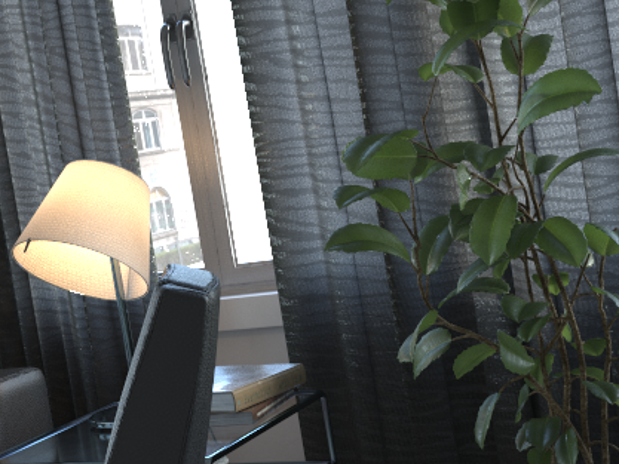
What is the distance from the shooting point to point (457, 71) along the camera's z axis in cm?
258

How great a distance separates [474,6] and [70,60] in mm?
1382

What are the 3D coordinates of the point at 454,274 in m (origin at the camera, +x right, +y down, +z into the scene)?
(0.34, 0.10, 3.16)

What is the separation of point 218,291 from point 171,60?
1592 mm

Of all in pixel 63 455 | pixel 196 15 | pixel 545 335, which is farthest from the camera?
pixel 196 15

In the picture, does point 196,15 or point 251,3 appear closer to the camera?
point 251,3

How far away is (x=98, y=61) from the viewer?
3449mm

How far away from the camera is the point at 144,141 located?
3.59 meters

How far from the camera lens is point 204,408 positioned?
193cm

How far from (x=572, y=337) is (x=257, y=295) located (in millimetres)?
823

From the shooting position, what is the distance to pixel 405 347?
2454 millimetres

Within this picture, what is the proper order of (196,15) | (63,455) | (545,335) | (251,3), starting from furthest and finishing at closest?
1. (196,15)
2. (251,3)
3. (545,335)
4. (63,455)

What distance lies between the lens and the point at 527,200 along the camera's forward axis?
8.30ft

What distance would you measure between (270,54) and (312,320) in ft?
2.18

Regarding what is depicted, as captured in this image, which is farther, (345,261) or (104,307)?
(104,307)

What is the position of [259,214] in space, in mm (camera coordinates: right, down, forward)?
(-134, -47, 3477)

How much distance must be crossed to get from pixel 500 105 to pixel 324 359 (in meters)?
0.76

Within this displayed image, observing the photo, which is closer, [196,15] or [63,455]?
[63,455]

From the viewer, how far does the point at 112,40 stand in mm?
3392

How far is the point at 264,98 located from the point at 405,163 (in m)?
0.85

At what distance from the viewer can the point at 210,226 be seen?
11.5ft

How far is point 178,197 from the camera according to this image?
357 centimetres

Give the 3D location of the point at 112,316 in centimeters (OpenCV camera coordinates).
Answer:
(-53, 23, 349)
